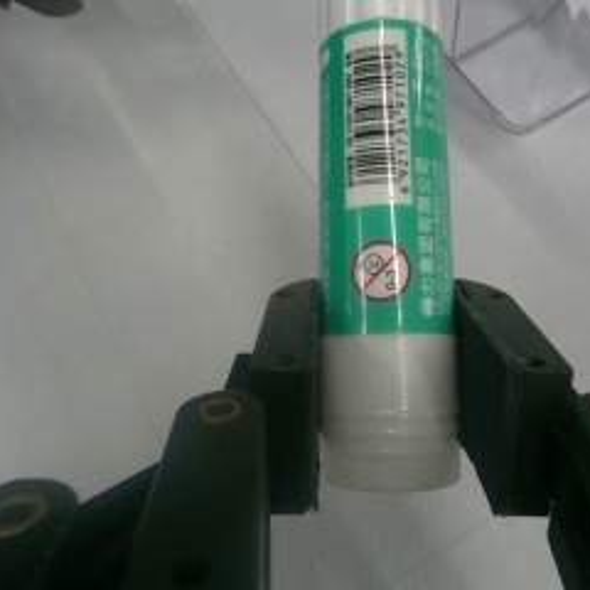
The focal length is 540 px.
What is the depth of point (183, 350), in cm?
18.8
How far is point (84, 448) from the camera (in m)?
0.180
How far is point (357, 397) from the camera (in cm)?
8.6
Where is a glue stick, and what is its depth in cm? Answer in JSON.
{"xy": [387, 340], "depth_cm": 8.7}
